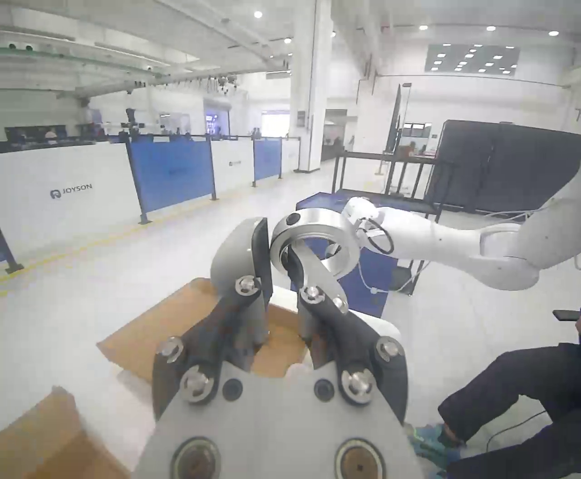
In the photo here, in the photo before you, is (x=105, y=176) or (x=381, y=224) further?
(x=105, y=176)

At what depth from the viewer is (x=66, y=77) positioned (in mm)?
4133

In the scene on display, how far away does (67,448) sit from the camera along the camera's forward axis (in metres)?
0.301

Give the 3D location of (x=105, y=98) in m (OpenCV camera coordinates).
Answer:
(-3.998, -3.195, 4.633)

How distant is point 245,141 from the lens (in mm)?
4573

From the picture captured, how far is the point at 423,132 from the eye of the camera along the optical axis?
5.205 m

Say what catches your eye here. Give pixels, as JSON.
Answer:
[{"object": "silver metal ring", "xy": [315, 247]}]

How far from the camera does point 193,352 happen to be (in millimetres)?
71

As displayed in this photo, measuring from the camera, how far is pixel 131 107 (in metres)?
4.998

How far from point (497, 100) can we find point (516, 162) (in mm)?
2704

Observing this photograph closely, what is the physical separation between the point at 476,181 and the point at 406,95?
77.41 inches

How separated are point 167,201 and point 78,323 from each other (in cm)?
231.1

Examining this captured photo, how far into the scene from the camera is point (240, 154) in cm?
454.1

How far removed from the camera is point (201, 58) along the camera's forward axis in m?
5.676

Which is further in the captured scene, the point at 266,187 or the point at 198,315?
the point at 266,187

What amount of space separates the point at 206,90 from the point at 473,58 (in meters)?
6.824

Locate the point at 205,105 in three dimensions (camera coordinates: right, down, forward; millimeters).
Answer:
(-2094, -3707, 5919)

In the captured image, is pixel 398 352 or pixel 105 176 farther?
pixel 105 176
